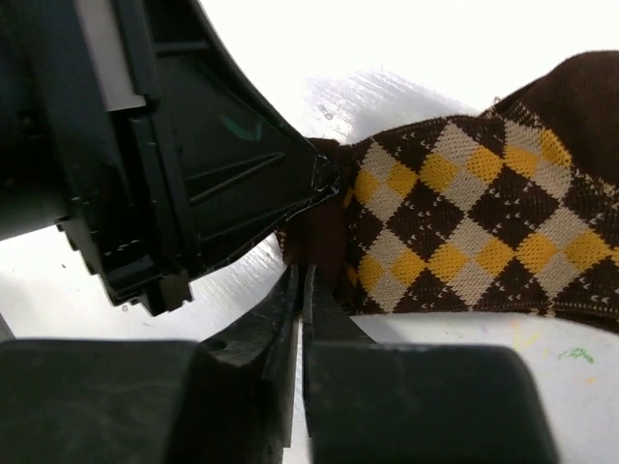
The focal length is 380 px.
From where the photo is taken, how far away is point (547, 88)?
0.445 ft

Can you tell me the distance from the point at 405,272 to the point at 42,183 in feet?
0.376

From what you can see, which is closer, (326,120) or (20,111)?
(20,111)

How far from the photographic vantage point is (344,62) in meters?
0.185

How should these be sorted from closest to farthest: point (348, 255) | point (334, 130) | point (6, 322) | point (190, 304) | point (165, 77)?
point (165, 77) < point (348, 255) < point (334, 130) < point (190, 304) < point (6, 322)

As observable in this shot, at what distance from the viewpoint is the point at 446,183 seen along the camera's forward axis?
5.54 inches

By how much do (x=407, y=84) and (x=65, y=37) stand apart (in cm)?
14.0

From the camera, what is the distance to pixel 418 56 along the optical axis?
171 mm

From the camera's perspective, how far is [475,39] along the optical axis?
6.36 inches

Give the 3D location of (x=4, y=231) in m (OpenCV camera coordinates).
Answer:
(-0.068, 0.000, 0.081)

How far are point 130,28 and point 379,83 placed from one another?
0.126 meters

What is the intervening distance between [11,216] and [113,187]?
2.3 centimetres

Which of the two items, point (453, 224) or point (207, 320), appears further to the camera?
point (207, 320)

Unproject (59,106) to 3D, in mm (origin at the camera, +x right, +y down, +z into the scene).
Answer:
(-46, -22, 67)

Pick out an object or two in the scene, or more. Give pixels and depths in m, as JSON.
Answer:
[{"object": "dark cuff", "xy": [314, 237], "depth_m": 0.160}]

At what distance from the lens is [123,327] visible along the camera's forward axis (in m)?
0.222

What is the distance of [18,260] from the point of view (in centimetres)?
26.8

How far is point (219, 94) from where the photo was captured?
11.1 centimetres
